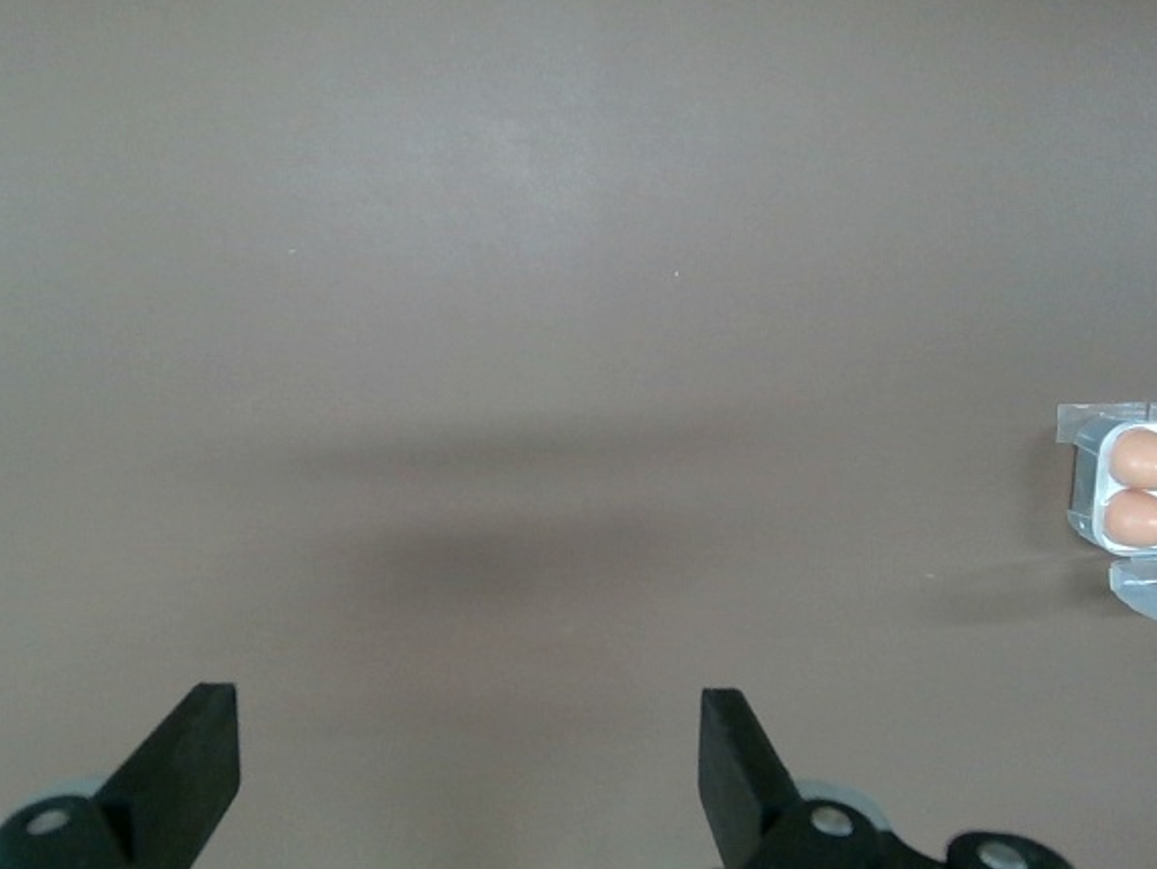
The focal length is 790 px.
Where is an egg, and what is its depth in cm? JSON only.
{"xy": [1135, 514], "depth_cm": 55.9}
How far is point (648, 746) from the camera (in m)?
0.625
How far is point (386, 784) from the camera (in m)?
0.628
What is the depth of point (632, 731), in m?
0.623
